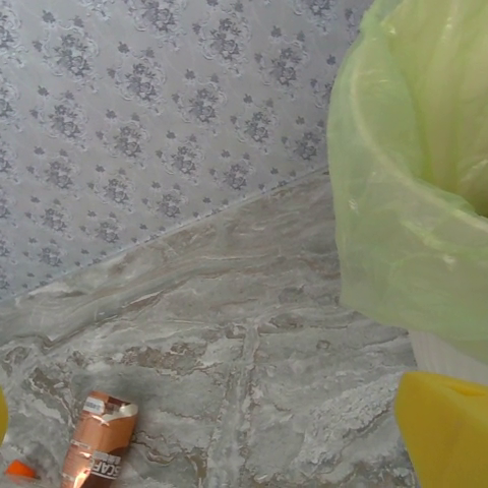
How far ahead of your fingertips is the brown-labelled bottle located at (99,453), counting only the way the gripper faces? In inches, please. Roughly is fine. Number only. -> 8
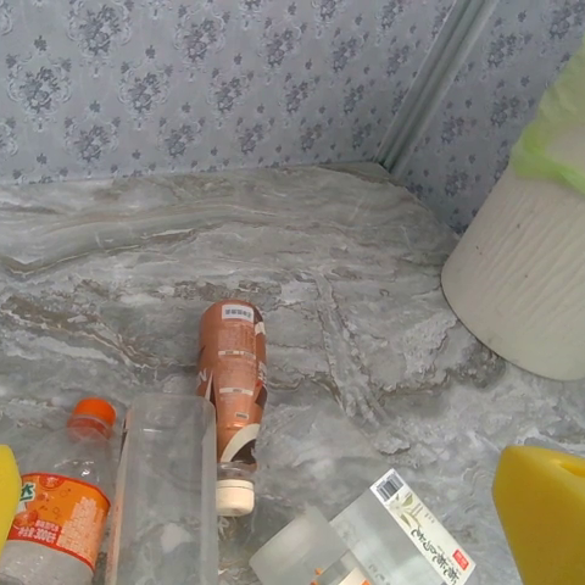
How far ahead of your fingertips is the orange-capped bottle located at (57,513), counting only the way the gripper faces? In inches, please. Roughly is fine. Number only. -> 5
